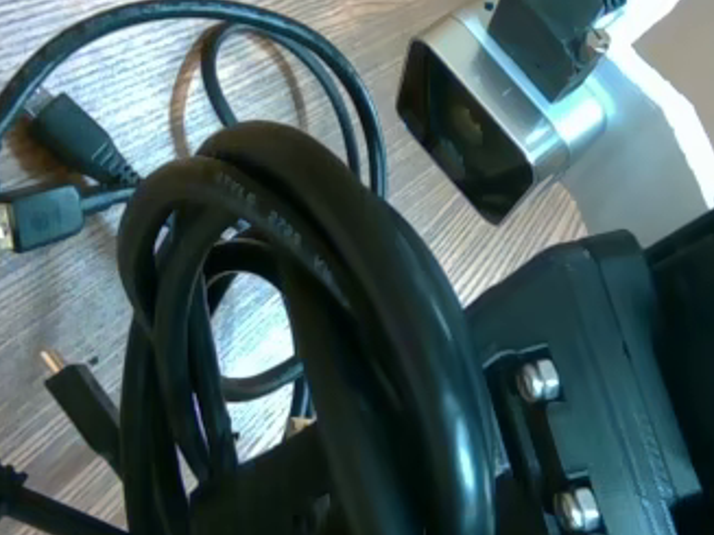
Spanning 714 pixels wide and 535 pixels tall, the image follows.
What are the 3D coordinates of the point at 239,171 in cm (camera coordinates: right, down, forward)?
(-1.4, -1.2, 8.7)

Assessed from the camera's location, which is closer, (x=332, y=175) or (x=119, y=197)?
(x=332, y=175)

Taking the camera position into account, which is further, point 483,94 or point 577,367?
point 483,94

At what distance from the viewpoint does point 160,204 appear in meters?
0.103

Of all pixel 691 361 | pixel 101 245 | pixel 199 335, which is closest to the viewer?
pixel 691 361

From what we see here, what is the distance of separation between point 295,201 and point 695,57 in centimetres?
83.4

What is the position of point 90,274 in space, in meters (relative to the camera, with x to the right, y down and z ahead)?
(-0.084, 0.002, 0.236)

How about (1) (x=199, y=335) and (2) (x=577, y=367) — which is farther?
(1) (x=199, y=335)

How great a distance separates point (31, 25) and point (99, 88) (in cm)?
2.7

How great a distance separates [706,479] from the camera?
106 mm

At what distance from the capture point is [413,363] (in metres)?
0.071

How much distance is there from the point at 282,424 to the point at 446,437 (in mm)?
243

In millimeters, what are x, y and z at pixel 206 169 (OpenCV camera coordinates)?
(-18, -12, 90)

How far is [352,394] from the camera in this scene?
0.075 metres

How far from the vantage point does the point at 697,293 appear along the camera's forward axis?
0.110 metres

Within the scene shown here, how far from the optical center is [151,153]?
25.7 centimetres

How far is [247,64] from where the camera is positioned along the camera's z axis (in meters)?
0.296

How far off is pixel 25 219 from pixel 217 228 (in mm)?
122

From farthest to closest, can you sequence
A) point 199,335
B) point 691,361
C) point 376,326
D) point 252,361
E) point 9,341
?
point 252,361 → point 9,341 → point 199,335 → point 691,361 → point 376,326

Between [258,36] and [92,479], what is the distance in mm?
182

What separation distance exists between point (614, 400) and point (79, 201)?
167 mm

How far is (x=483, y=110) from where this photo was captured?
0.488ft

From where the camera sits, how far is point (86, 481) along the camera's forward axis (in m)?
0.233
